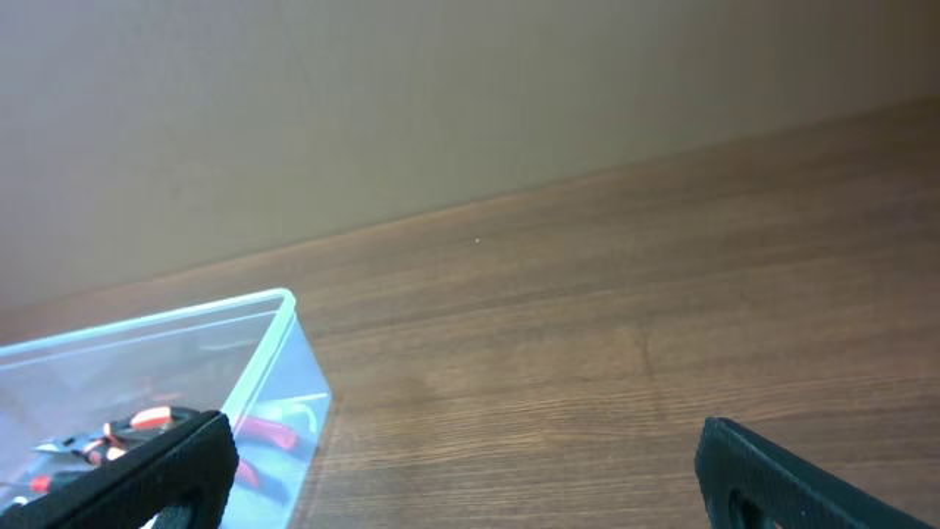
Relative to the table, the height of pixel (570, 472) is 0.0in.
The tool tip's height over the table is 6.9in.
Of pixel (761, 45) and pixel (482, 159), pixel (761, 45) is higher.
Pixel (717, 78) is 3.1in above the table.
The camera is 9.9in above the table.
